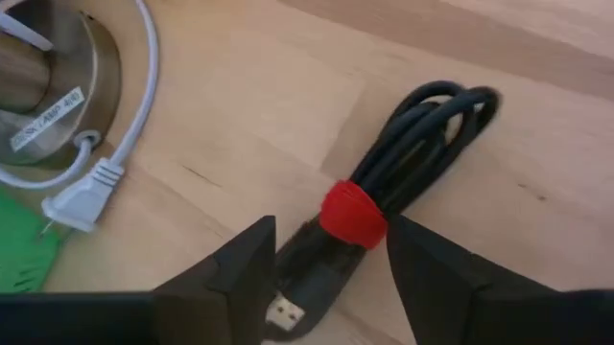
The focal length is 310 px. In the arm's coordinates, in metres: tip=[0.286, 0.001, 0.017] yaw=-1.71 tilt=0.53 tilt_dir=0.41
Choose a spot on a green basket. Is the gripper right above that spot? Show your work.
Green basket: pixel (29, 249)
Going straight down, the gripper lands at: (333, 227)
Error right in the image ≈ -0.155 m
Error up in the image ≈ -0.016 m
Image right, in the arm's axes = (cos(yaw), sin(yaw)) = (cos(-1.71), sin(-1.71)) = (-0.139, -0.990)
Image up, in the arm's axes = (-sin(yaw), cos(yaw)) = (0.990, -0.139)
Move = error right · image right + error up · image up = -0.155 · (-0.139, -0.990) + (-0.016) · (0.990, -0.139) = (0.006, 0.156) m
Target = tip + move = (0.286, 0.001) + (0.006, 0.156) = (0.292, 0.157) m
Distance to move = √(0.006² + 0.156²) = 0.156 m
Lined up (within 0.02 m)? 0.156 ≥ 0.02, so no
